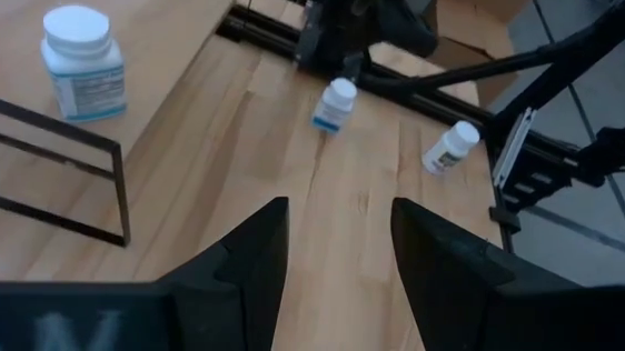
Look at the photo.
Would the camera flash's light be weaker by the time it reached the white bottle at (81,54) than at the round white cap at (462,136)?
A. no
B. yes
A. no
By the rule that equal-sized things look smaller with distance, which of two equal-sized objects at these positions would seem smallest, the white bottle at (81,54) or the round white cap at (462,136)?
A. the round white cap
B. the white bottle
A. the round white cap
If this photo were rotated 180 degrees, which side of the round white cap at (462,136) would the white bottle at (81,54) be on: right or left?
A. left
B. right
B. right
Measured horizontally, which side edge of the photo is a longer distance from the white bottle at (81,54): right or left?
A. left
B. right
B. right
